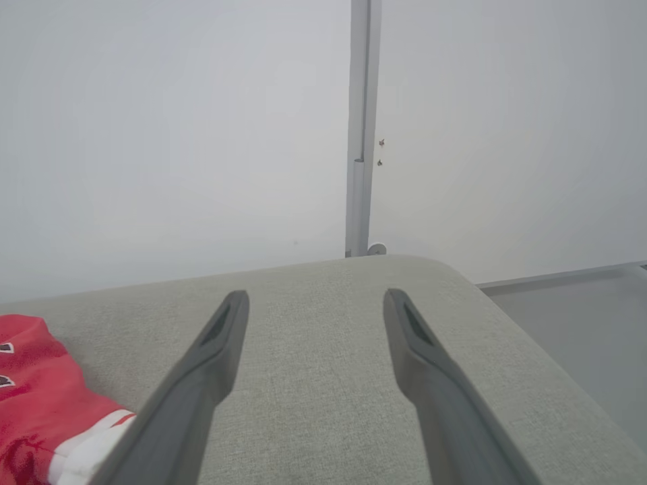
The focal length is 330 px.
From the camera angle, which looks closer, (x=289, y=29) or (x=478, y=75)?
(x=289, y=29)

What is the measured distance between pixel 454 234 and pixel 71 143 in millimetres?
747

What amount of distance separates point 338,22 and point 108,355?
51.4 cm

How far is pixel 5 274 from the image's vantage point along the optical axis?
1.740 feet

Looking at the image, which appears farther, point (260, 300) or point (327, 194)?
point (327, 194)

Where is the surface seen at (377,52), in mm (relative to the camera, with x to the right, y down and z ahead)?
(89, -313, 548)

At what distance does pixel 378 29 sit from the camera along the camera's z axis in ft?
1.739

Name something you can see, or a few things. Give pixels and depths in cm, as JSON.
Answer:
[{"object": "grey floor", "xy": [619, 337], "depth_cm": 80.2}, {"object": "upright metal post", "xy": [360, 127], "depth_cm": 60.2}]

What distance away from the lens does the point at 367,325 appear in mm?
363

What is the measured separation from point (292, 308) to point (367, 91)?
0.404m

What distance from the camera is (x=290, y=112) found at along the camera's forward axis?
1.690ft

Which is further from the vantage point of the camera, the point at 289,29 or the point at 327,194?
the point at 327,194

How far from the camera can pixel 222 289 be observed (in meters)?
0.417

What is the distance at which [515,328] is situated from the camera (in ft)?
1.274

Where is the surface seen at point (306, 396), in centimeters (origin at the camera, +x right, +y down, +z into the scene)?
(-1.4, 13.2, 28.3)

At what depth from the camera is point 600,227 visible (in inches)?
33.49

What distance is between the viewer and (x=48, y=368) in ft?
0.794

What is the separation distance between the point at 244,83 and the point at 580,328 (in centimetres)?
93.9
